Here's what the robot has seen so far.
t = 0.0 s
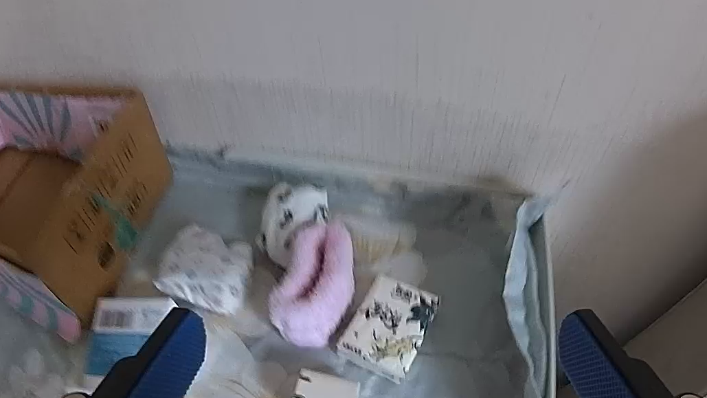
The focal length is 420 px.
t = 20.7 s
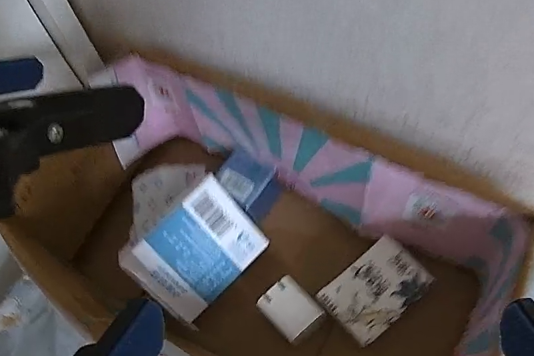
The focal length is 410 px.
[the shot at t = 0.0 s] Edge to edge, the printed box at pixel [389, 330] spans 1.9 inches.
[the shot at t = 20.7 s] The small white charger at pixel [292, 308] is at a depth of 10.1 inches.
